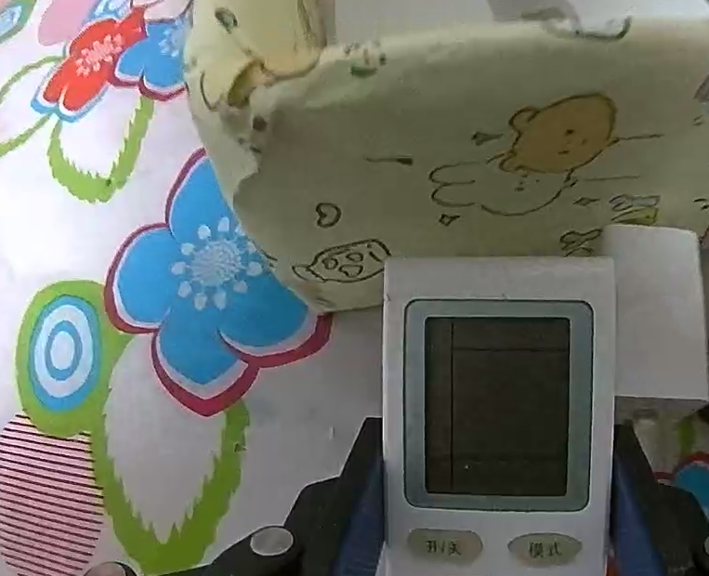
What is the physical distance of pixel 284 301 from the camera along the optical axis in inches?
6.94

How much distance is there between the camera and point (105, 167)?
0.705 ft

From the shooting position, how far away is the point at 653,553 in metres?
0.064

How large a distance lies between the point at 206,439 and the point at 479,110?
0.410 ft

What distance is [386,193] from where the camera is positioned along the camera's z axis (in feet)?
0.351

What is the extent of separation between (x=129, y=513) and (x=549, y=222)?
14.8 cm

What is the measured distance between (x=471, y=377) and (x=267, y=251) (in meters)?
0.054

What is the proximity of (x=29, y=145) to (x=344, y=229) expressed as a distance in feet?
0.649

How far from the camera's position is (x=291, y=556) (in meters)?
0.072

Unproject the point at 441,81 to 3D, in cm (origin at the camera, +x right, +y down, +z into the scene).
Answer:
(1.2, -3.0, 7.9)

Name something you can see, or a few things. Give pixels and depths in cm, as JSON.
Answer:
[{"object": "white rectangular block", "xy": [659, 320], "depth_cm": 11.9}]

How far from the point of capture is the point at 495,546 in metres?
0.093

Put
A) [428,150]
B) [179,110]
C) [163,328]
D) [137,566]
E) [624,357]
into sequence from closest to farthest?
[428,150], [624,357], [137,566], [163,328], [179,110]

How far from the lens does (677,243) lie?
124mm

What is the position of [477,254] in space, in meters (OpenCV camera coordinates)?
(0.030, -0.008, 0.136)

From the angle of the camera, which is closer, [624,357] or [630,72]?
[630,72]

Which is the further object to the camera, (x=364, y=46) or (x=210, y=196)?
(x=210, y=196)

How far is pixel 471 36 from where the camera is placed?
0.076m
